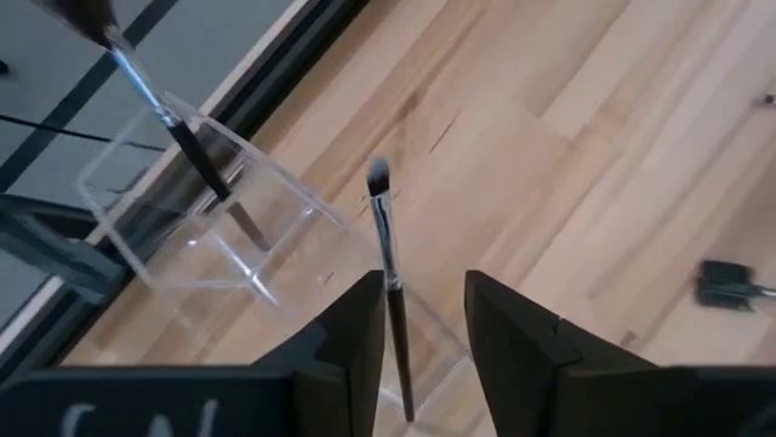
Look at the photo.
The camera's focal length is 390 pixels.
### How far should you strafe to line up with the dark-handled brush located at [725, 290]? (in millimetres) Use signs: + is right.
167

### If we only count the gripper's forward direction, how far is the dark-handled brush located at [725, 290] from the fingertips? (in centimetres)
8.5

